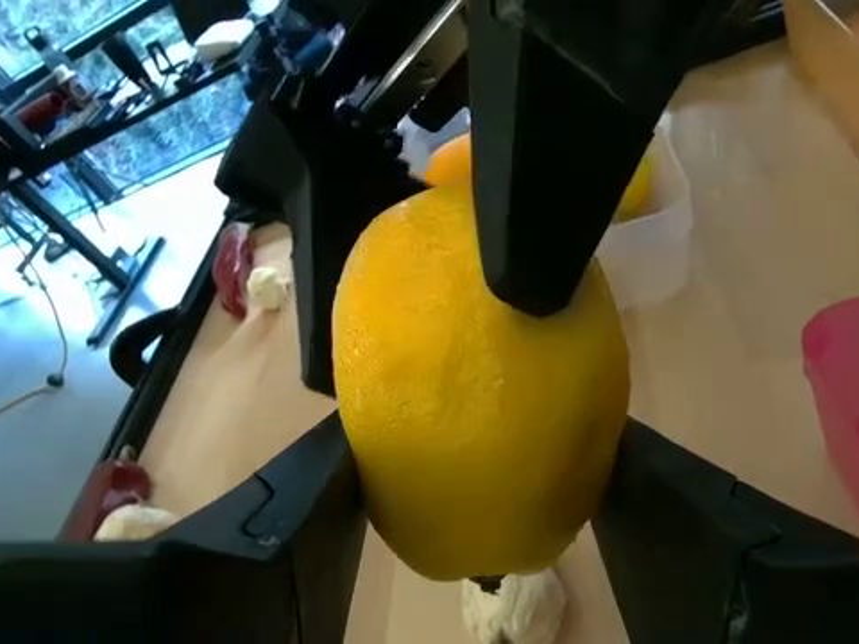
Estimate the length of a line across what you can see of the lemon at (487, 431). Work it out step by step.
Physical size ~ 6.0 cm
Edge pixels: (462, 187), (502, 573)
Size in pixels = sqrt((502 - 462)**2 + (573 - 187)**2) = 388 px
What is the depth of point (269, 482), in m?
0.072
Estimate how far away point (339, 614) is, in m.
0.078
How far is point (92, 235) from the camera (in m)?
3.361
